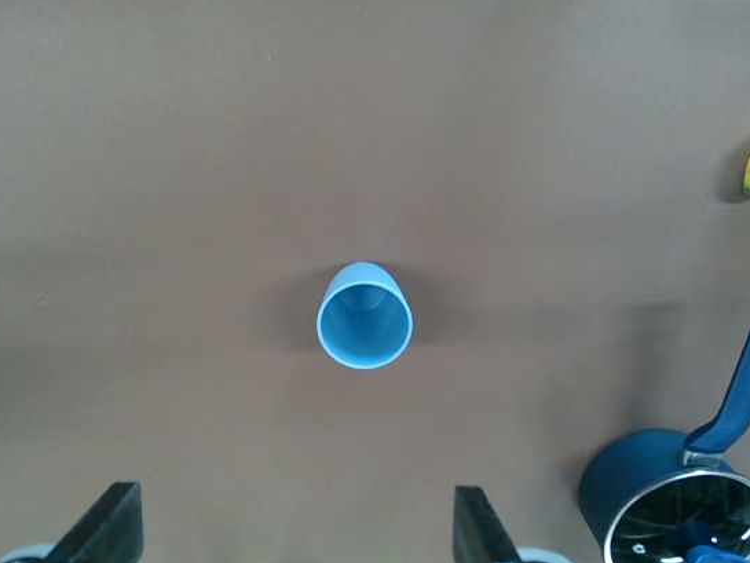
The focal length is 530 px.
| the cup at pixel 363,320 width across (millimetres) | 81 |
